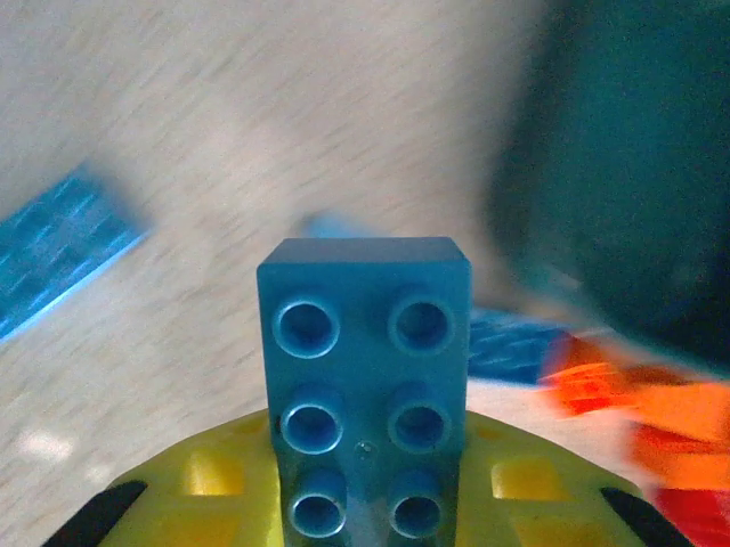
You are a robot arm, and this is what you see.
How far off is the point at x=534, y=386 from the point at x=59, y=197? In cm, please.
About 21.1 cm apart.
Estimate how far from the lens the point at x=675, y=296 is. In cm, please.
Roughly 24.3 cm.
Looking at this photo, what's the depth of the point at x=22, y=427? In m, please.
About 0.173 m.
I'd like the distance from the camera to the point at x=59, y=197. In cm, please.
Looks like 15.3 cm.
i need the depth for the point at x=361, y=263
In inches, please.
The depth is 2.6 in.
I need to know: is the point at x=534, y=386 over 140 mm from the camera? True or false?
True.
